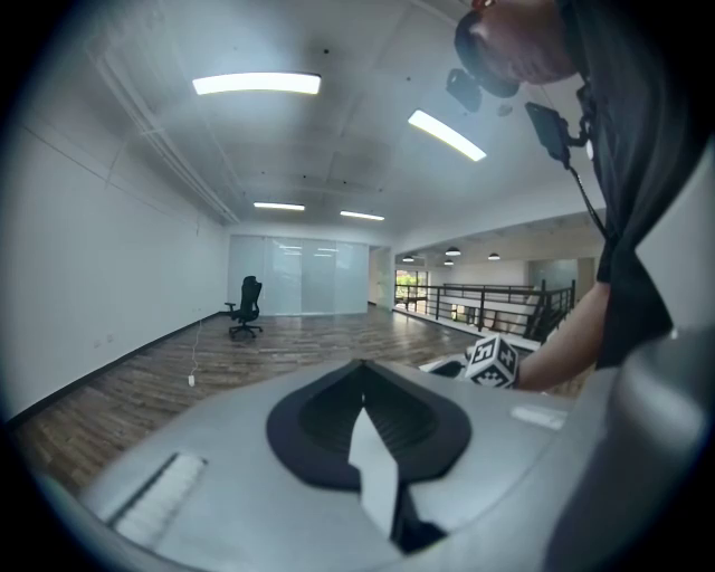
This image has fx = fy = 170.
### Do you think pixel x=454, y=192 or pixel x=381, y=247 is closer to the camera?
pixel x=454, y=192

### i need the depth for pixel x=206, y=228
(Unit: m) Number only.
2.89

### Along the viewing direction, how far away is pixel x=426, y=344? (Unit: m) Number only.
2.59

